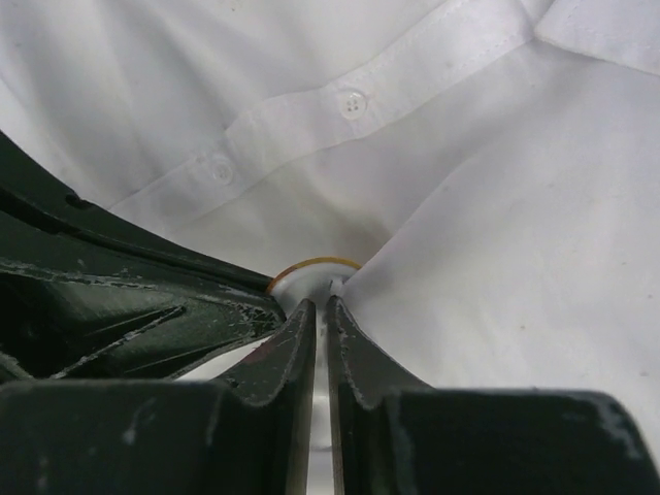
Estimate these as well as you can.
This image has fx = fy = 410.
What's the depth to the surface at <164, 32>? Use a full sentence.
The surface at <164, 32> has a depth from the camera of 19.2 cm.
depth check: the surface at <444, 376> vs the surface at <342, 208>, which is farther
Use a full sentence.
Of the surface at <444, 376> and the surface at <342, 208>, the more remote from the camera is the surface at <342, 208>.
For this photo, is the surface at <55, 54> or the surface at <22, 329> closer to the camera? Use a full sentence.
The surface at <55, 54> and the surface at <22, 329> differ in depth, and the closer of them is the surface at <22, 329>.
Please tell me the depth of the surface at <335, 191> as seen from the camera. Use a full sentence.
Measured from the camera, the surface at <335, 191> is 17.8 cm away.
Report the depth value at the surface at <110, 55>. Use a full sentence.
In camera coordinates, the surface at <110, 55> has a depth of 20.6 cm.
